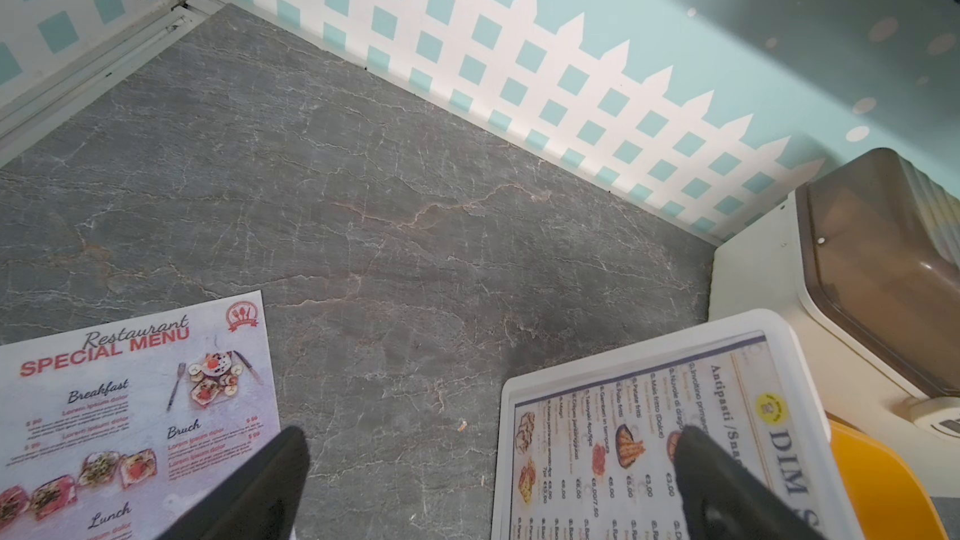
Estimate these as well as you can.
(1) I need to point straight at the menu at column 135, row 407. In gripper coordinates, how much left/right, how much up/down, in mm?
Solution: Left: 224 mm and down: 113 mm.
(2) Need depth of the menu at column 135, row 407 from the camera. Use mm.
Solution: About 241 mm.
